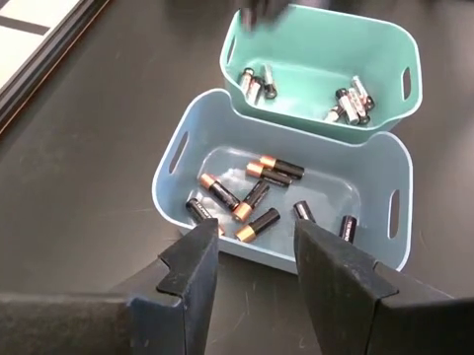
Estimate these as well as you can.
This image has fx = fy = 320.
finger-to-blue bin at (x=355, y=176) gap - 25.2 centimetres.
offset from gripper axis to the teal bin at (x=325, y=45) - Right by 11.3 centimetres, up by 7.9 centimetres.
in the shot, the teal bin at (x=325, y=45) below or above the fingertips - Above.
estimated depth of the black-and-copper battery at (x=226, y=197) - 31.7 centimetres.
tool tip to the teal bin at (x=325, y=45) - 37.3 centimetres.
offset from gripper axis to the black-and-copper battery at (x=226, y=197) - Left by 1.2 centimetres, down by 6.9 centimetres.
